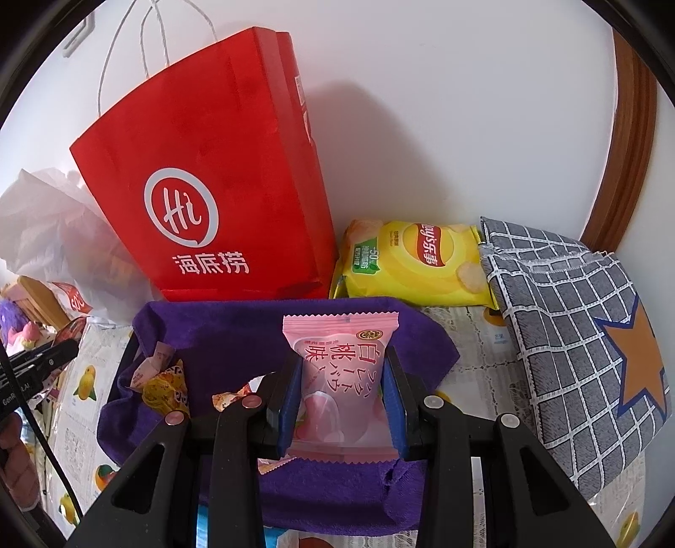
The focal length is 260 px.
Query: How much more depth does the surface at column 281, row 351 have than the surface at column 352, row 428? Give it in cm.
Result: The extra depth of the surface at column 281, row 351 over the surface at column 352, row 428 is 16.1cm.
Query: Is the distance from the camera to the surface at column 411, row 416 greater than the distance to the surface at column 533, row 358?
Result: no
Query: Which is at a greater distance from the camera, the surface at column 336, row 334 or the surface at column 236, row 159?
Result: Ranking the surface at column 336, row 334 and the surface at column 236, row 159 by depth, the farther comes out as the surface at column 236, row 159.
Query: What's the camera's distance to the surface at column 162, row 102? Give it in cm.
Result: The estimated depth of the surface at column 162, row 102 from the camera is 11.0cm.
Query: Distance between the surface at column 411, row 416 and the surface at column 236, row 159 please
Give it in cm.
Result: The distance from the surface at column 411, row 416 to the surface at column 236, row 159 is 17.6cm.
